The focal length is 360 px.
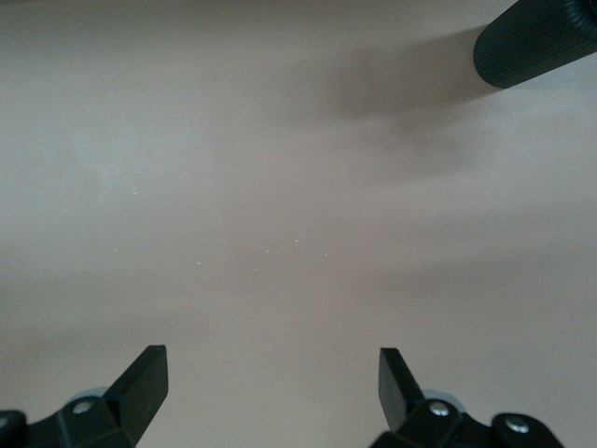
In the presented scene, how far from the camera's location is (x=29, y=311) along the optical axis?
22.72 inches

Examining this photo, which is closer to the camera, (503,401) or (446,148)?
(446,148)

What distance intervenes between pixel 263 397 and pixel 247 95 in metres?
0.480

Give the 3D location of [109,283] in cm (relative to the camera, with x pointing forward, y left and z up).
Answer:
(56.9, 30.4, -9.2)

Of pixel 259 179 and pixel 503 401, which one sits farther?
pixel 503 401

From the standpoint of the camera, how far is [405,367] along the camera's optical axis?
0.129m

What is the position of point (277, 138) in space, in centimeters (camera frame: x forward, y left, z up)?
(53.4, 3.5, 12.8)

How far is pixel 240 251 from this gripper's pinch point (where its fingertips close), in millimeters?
406

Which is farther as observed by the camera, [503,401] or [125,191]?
[503,401]

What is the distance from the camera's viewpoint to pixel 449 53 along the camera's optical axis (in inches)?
20.30

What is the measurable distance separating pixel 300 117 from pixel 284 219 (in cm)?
15.4

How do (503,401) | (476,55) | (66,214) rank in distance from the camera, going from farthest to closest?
1. (503,401)
2. (66,214)
3. (476,55)

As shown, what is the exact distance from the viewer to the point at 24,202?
550 millimetres

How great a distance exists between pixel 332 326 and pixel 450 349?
19.6cm

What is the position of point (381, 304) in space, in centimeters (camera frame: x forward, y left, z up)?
(57.2, -12.7, -12.6)

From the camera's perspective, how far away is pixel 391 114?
52.8cm

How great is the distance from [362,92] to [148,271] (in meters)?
0.424

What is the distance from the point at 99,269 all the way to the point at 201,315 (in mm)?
176

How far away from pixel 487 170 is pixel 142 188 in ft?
1.713

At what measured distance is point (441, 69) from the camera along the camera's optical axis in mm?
519

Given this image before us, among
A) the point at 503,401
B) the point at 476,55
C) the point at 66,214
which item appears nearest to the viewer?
the point at 476,55

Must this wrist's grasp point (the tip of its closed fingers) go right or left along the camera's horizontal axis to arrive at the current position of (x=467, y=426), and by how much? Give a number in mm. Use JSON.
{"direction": "right", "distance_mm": 58}

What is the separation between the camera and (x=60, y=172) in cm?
54.3

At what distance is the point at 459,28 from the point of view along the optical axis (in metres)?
0.511

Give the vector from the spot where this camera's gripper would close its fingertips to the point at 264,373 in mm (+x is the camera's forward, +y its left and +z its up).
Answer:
(427, 49, -184)

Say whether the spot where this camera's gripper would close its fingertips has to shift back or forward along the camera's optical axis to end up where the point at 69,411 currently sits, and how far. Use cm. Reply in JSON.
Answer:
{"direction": "back", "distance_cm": 6.1}

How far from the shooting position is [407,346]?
22.92 inches
